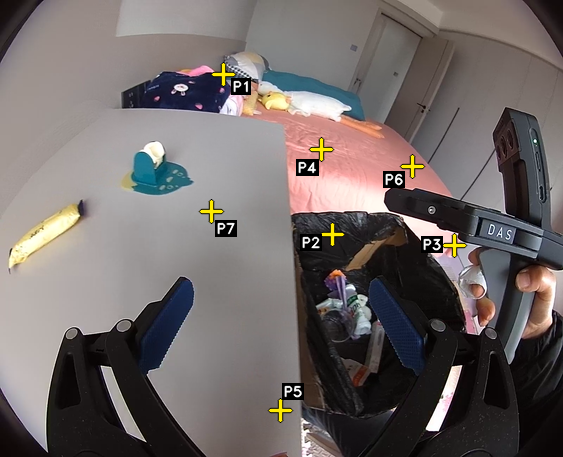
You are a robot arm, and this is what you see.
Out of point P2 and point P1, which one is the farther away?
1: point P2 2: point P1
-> 2
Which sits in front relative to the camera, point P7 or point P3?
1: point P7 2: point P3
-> 1
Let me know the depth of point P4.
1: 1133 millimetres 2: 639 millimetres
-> 1
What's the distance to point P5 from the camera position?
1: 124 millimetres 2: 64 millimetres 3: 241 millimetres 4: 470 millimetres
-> 1
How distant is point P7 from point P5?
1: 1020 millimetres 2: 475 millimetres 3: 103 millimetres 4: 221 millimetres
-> 4
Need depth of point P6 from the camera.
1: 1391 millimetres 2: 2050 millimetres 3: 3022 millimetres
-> 1
